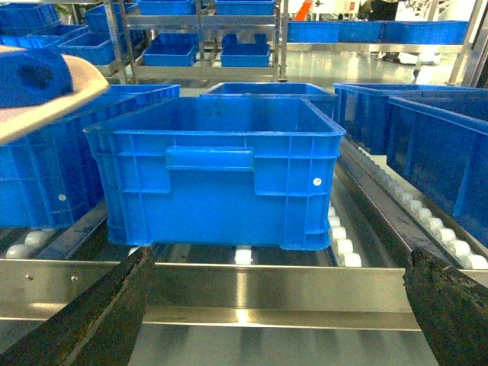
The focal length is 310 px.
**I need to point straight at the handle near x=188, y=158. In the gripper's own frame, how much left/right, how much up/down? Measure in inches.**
3.3 inches left; 3.0 inches down.

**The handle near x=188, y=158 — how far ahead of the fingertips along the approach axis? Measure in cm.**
25.0 centimeters.

